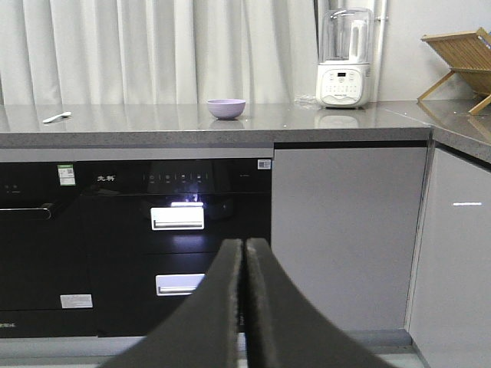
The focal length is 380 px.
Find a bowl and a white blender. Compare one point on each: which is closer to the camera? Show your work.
Bowl: pixel (227, 107), depth ≈ 122.2 cm
White blender: pixel (345, 45), depth ≈ 147.8 cm
Compare the depths: 122.2 < 147.8
Closer: bowl
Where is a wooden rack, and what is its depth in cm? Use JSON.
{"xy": [466, 50], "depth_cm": 138.0}
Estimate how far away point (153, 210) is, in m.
1.184
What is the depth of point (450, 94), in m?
1.703
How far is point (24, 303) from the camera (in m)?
1.265
